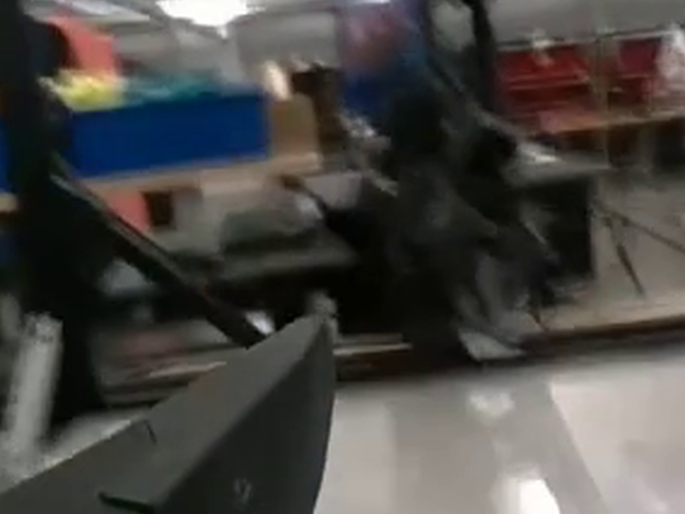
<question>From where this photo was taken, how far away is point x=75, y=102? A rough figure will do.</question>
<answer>Looks like 2.36 meters.</answer>
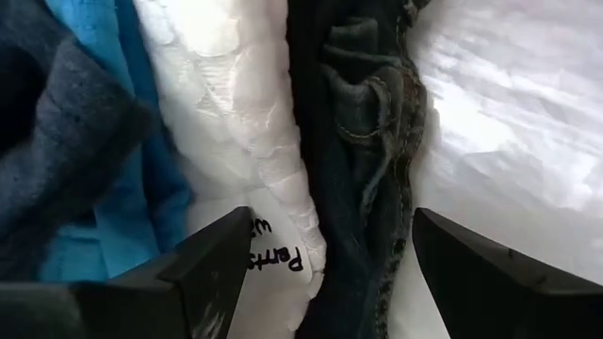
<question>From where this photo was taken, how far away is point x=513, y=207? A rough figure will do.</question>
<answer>Looks like 0.11 meters.</answer>
